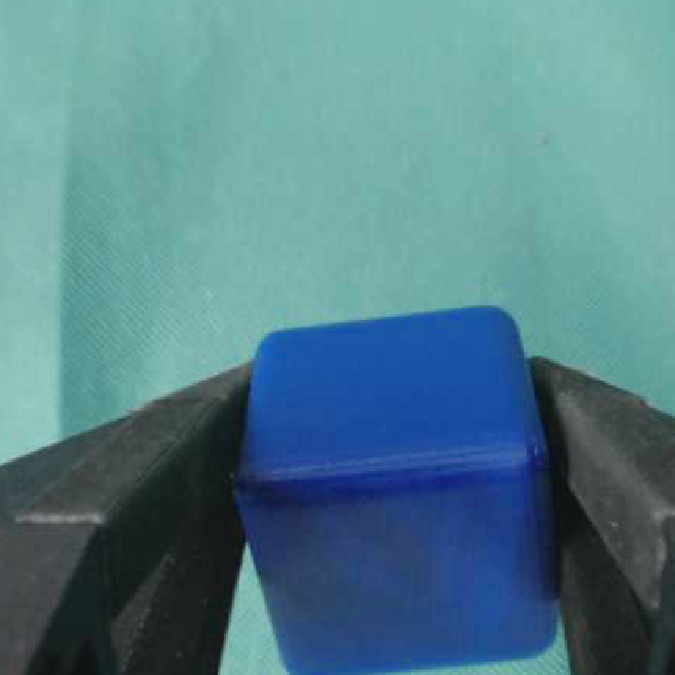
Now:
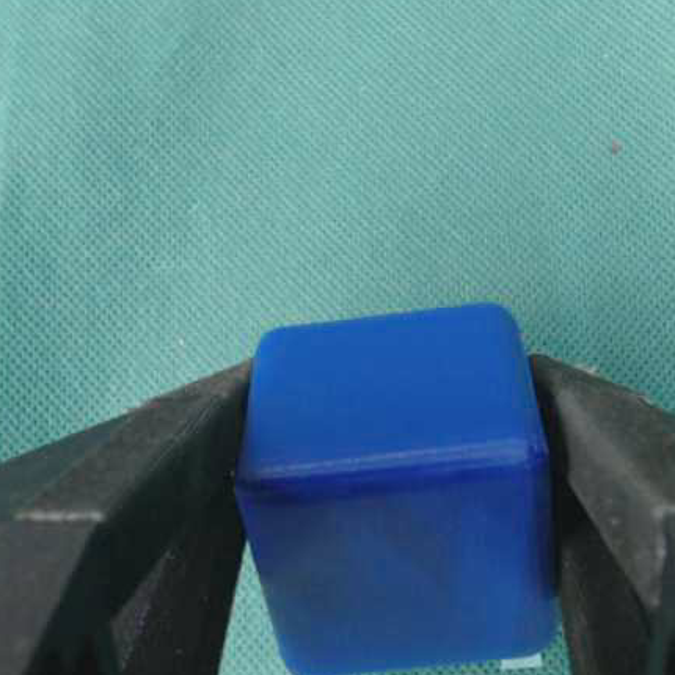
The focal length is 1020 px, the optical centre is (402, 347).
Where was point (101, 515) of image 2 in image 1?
on the gripper
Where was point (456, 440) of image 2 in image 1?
moved
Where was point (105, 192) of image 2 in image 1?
[148, 176]
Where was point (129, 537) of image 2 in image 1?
on the gripper
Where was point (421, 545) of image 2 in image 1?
moved
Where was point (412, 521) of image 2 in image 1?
moved
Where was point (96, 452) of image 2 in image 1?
on the gripper
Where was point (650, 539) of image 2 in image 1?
on the gripper
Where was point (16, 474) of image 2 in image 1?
on the gripper
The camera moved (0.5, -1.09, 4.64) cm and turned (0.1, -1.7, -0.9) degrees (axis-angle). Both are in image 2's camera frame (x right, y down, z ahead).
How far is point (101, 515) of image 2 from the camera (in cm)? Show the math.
Same point in image 1: it moves with the camera, so can't triangulate
Depth ~ 9.2 cm
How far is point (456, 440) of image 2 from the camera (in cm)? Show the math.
Same point in image 1: it moved, so can't triangulate
Depth ~ 12.9 cm
